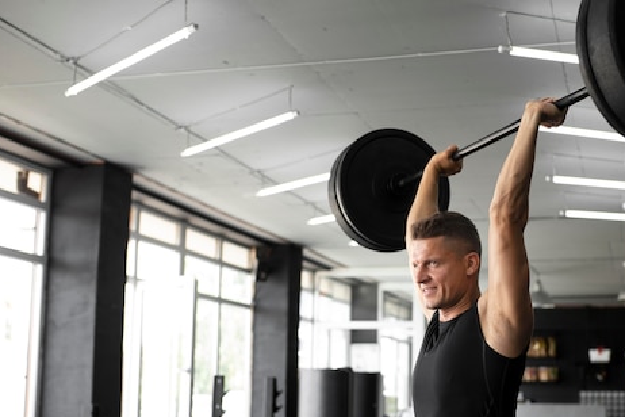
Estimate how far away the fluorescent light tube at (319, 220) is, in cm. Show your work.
Edges: (307, 223), (335, 217)
Actual size ≈ 22.3 cm
Size in pixels = sqrt((335 - 307)^2 + (223 - 217)^2) = 29 px
Focal length ≈ 850 px
Depth = focal length * actual size / size in pixels = 850 * 22.3 / 29 = 653.6 cm
